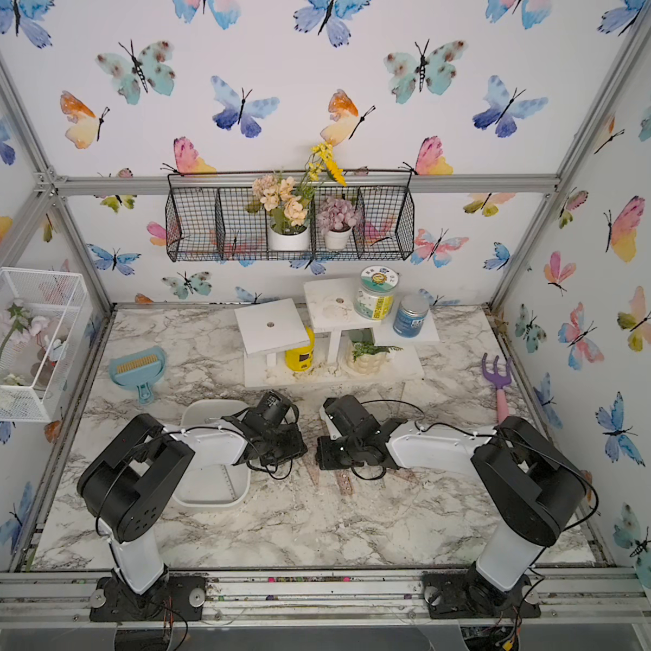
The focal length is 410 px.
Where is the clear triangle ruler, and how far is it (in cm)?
(393, 397), 104.1 cm
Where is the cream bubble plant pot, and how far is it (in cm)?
(367, 358), 100.2 cm
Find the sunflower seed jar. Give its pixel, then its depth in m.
(375, 301), 0.845 m
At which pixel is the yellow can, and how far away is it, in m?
(299, 359), 1.021 m
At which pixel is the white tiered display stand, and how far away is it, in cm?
(326, 343), 103.0 cm
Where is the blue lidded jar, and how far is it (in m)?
(412, 309), 0.894 m
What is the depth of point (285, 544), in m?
0.817
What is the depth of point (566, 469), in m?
0.496
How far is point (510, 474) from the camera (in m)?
0.479
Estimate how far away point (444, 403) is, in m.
1.027
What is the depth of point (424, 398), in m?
1.040
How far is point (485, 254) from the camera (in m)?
1.138
